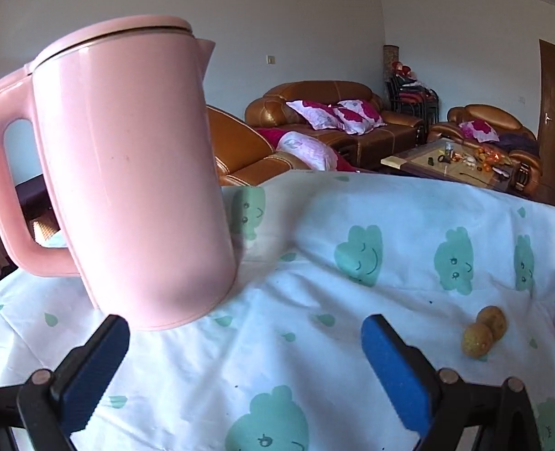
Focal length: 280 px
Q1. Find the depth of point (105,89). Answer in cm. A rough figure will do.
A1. 12 centimeters.

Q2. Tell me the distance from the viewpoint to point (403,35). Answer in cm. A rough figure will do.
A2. Roughly 336 centimeters.

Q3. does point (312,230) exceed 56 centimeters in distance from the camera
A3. no

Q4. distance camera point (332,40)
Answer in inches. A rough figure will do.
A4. About 114 inches.

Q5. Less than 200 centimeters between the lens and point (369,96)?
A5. no

